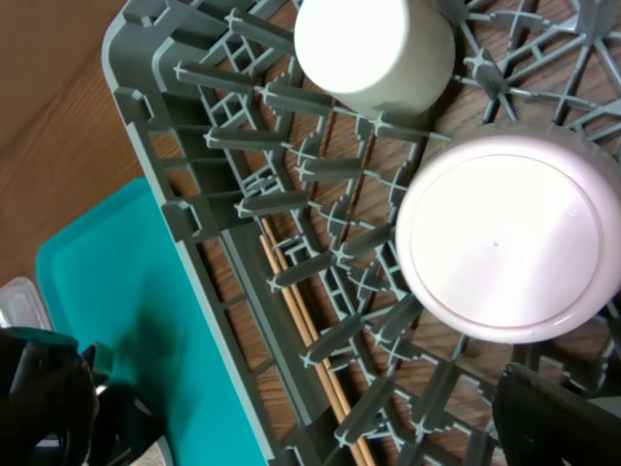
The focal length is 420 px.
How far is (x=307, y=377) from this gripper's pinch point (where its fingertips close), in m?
0.251

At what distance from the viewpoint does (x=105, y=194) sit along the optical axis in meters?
0.492

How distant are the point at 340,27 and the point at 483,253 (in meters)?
0.127

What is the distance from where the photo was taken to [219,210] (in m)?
0.336

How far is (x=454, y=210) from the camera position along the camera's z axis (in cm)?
20.8

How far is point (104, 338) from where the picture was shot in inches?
20.86

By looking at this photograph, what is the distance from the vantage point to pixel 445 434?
0.322 meters

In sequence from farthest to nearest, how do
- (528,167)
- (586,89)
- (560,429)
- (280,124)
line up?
(280,124) > (586,89) > (528,167) > (560,429)

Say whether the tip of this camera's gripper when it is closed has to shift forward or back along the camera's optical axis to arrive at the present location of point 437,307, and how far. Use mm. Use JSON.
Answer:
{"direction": "forward", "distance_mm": 127}

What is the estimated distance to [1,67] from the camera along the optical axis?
43.4cm

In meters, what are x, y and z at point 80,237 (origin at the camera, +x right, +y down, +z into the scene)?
(-0.296, 0.006, 0.526)

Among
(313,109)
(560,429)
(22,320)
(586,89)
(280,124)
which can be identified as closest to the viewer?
(560,429)

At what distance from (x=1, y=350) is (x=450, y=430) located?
34.0 centimetres

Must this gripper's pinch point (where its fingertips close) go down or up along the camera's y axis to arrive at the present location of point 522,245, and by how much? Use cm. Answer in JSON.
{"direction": "up", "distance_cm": 2.9}

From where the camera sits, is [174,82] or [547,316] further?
[174,82]

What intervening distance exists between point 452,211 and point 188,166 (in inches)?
8.34

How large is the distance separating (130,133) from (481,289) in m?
0.260

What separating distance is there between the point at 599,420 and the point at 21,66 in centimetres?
56.5

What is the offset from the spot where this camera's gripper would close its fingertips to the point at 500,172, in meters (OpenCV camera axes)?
(0.091, -0.062, 0.100)

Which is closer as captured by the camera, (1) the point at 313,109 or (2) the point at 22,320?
(1) the point at 313,109

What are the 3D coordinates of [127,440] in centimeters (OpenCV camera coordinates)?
(-17.2, 19.5, 38.5)

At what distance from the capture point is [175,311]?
0.457 m

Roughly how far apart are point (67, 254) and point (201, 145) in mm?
316

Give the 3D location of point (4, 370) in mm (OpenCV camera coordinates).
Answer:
(-228, 103, 301)

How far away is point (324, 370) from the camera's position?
1.106 feet

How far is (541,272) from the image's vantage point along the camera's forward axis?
0.195m

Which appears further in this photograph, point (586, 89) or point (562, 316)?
point (586, 89)
